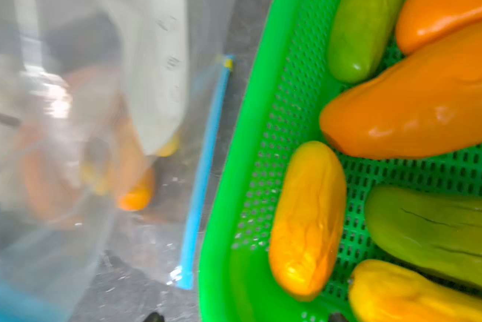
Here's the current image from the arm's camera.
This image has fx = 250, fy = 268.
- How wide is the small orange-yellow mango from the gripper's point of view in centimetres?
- 5.5 centimeters
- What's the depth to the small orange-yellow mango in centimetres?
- 18.9 centimeters
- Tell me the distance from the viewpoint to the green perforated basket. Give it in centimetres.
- 17.5 centimeters
